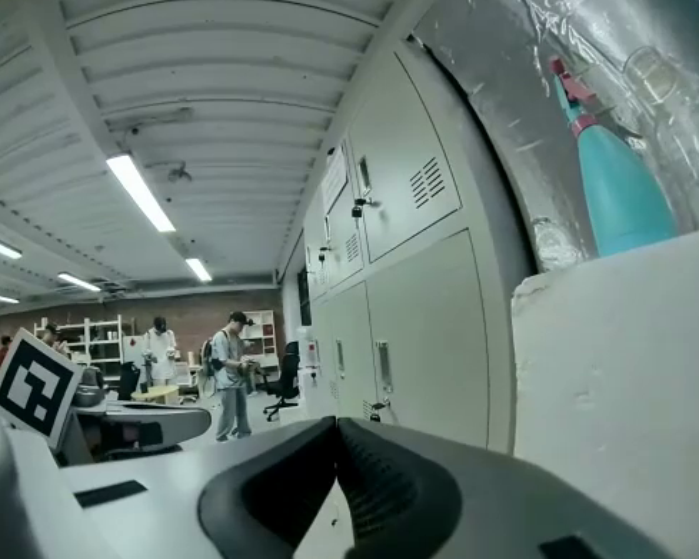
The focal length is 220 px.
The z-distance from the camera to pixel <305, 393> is 82.4in.
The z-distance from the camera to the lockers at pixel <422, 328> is 13.6in.
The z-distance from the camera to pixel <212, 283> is 167.3in.
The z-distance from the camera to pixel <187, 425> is 5.2in.
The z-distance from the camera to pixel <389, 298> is 17.1in.
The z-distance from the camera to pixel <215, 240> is 130.9in.
